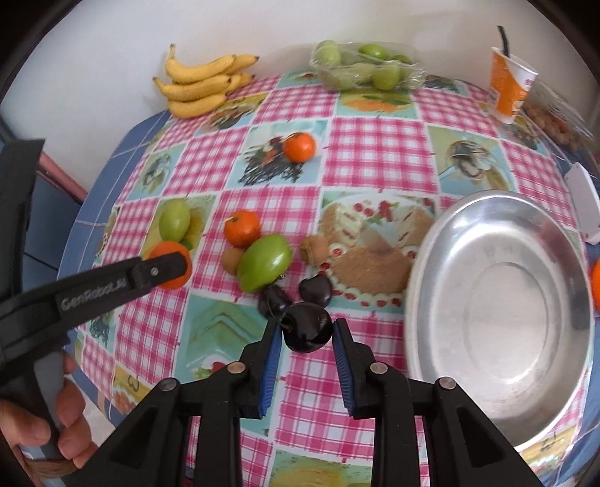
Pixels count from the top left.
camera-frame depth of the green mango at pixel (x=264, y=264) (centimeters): 17.8
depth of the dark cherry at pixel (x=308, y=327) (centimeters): 11.1
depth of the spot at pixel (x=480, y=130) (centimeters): 20.8
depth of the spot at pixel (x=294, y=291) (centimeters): 19.6
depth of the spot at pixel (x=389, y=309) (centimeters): 17.3
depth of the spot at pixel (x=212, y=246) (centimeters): 23.4
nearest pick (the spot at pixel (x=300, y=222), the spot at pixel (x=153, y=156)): spot at pixel (x=300, y=222)
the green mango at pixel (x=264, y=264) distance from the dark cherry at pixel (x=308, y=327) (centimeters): 8.0
